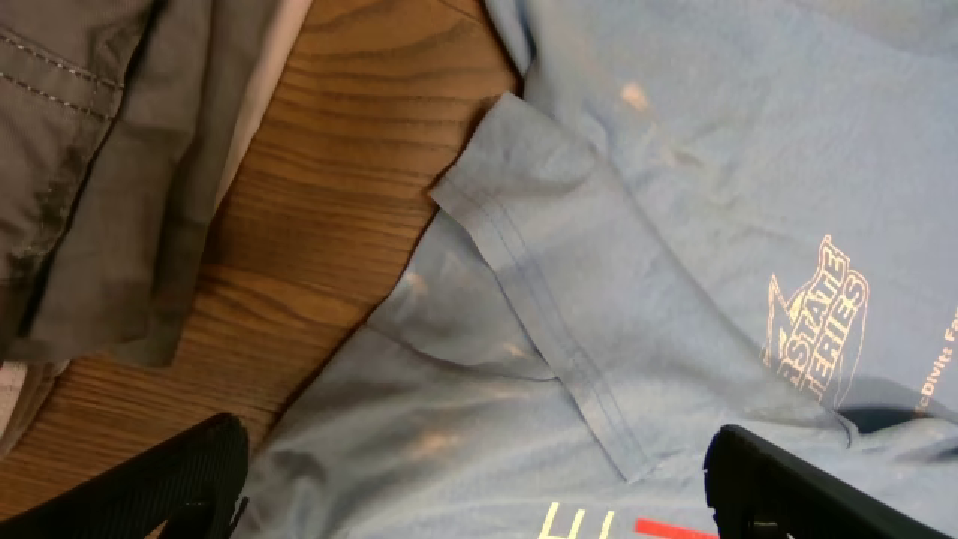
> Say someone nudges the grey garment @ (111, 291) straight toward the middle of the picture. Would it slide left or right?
right
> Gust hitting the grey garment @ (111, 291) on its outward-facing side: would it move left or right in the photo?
right
